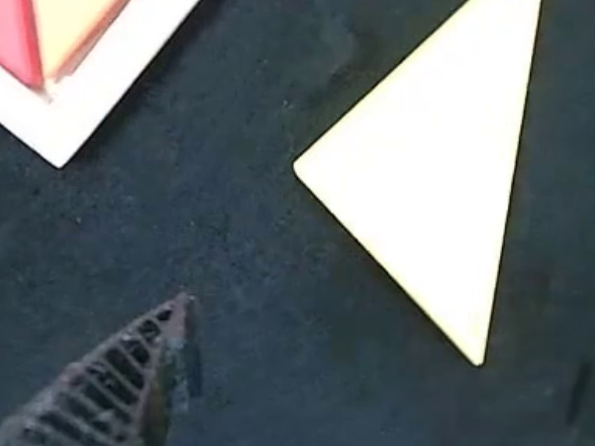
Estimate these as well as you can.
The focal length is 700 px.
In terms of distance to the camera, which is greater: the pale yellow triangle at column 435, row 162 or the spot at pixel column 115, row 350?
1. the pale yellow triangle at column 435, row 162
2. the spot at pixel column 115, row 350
1
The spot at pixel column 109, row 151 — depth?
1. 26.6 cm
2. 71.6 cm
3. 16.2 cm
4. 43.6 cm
3
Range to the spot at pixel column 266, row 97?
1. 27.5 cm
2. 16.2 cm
2
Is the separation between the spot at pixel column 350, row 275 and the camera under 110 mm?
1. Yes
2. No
2
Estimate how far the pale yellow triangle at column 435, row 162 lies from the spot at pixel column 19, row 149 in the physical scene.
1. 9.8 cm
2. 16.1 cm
1
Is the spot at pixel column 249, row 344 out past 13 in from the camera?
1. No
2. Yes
1
